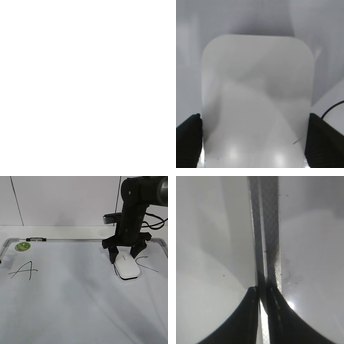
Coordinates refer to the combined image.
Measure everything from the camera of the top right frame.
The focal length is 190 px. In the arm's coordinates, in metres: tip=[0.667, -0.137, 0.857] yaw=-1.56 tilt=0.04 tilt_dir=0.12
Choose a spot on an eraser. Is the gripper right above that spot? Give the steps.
Eraser: pixel (256, 109)
Spot straight below the gripper: (251, 126)
Gap right in the image: about 0.003 m
Gap up in the image: about 0.014 m
Image right, in the arm's axes = (cos(yaw), sin(yaw)) = (cos(-1.56), sin(-1.56)) = (0.011, -1.000)
Image up, in the arm's axes = (-sin(yaw), cos(yaw)) = (1.000, 0.011)
Move = gap right * image right + gap up * image up = 0.003 * (0.011, -1.000) + 0.014 * (1.000, 0.011) = (0.014, -0.003) m
Goal = tip + move = (0.667, -0.137) + (0.014, -0.003) = (0.681, -0.140) m
Length of the move = sqrt(0.014^2 + (-0.003)^2) = 0.014 m
Lined up (within 0.02 m)? 0.014 < 0.02, so yes
